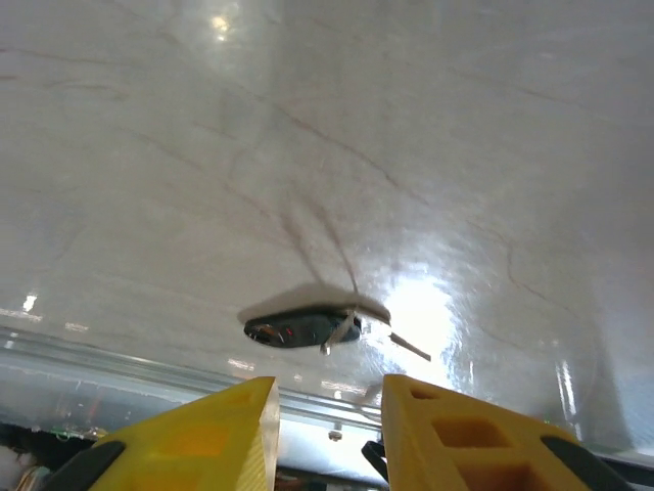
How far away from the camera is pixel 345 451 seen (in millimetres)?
378

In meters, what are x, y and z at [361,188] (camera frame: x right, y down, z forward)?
(0.008, -0.012, 0.080)

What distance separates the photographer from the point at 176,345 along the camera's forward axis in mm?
182

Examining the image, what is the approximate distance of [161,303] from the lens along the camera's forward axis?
144 mm

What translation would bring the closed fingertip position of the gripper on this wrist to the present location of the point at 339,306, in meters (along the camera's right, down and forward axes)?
(0.004, -0.017, 0.032)

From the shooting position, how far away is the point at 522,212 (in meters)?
0.078

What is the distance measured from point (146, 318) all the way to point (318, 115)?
0.126 meters

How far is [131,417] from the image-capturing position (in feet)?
1.289

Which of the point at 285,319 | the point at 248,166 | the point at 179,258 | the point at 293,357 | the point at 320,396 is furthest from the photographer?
the point at 320,396

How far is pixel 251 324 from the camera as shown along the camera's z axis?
0.145 meters

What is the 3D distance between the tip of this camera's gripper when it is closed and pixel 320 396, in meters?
0.141

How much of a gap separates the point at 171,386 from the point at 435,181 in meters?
0.237

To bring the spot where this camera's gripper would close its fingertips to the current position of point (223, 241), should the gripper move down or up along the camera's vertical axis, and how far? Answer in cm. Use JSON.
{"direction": "up", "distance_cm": 3.6}

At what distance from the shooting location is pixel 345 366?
0.174 metres

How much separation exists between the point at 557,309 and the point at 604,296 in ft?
0.039

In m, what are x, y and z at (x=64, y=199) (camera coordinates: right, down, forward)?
(-0.063, -0.012, 0.098)

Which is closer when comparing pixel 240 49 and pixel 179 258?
pixel 240 49

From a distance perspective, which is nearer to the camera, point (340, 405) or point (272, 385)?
point (272, 385)

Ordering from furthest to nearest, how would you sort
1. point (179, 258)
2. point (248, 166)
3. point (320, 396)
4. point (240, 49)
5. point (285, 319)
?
point (320, 396)
point (285, 319)
point (179, 258)
point (248, 166)
point (240, 49)

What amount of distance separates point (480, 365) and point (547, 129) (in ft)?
0.364

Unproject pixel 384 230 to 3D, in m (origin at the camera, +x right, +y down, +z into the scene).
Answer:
(0.014, -0.004, 0.090)

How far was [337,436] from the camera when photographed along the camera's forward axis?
31.8cm

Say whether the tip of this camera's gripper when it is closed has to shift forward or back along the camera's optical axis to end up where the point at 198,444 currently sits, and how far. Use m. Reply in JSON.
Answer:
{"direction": "back", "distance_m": 0.020}

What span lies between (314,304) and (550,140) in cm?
8.1

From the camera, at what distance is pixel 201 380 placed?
0.231 m

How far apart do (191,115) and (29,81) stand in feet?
0.093
